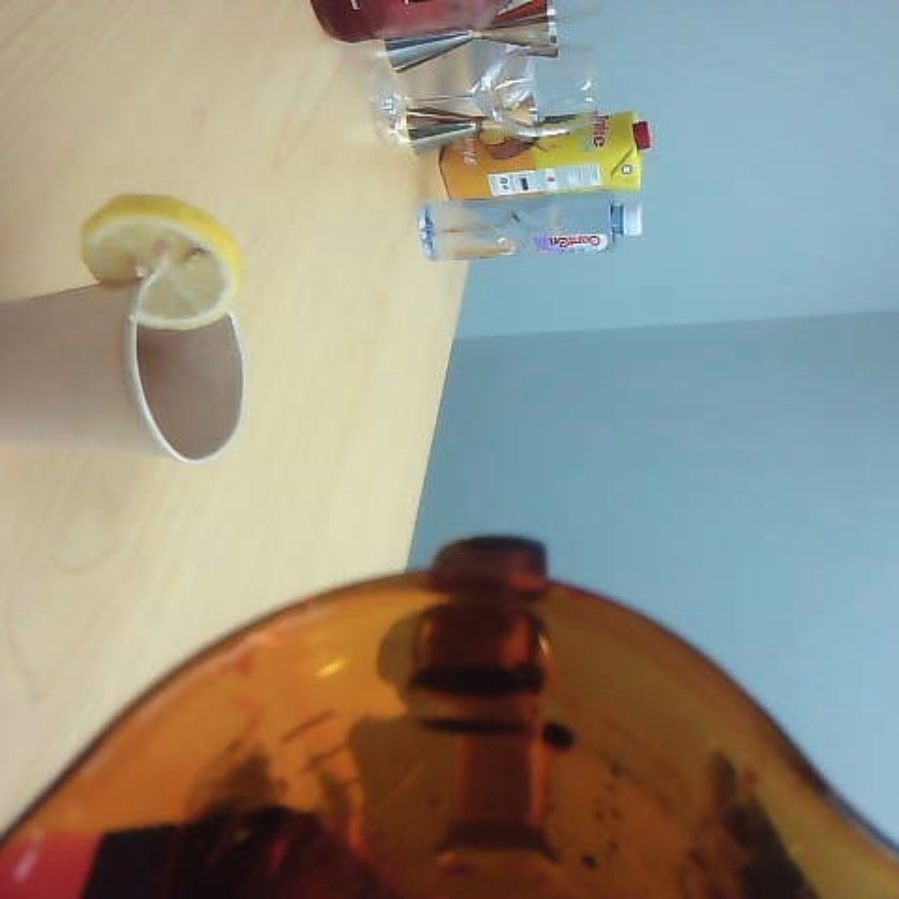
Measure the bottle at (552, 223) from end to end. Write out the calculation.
Physical span ≈ 23.9 cm
Endpoints: (420, 231), (641, 219)
Span in the image = √((641 − 420)² + (231 − 219)²) = 221 px
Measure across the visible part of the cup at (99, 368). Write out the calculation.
Physical span ≈ 5.9 cm
Endpoints: (91, 446), (109, 286)
Span in the image = √((109 − 91)² + (446 − 286)²) = 161 px
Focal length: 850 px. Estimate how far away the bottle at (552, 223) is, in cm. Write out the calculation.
Distance from the camera = focal length × physical span ÷ span in the image = 850 × 23.9 ÷ 221 = 91.9 cm
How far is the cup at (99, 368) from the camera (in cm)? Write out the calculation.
Distance from the camera = focal length × physical span ÷ span in the image = 850 × 5.9 ÷ 161 = 31.1 cm
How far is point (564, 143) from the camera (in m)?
0.977
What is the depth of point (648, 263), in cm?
252.4
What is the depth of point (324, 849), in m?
0.072
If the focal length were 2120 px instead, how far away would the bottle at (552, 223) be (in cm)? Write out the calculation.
Distance from the camera = focal length × physical span ÷ span in the image = 2120 × 23.9 ÷ 221 = 229.3 cm
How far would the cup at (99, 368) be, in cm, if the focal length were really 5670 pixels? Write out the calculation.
Distance from the camera = focal length × physical span ÷ span in the image = 5670 × 5.9 ÷ 161 = 207.8 cm
